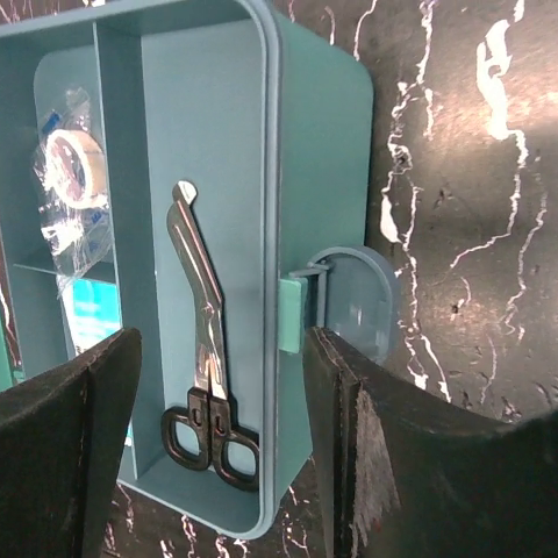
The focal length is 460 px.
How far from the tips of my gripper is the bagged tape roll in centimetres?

Distance from the claw tips to the bagged tape roll is estimated at 14.1 centimetres.

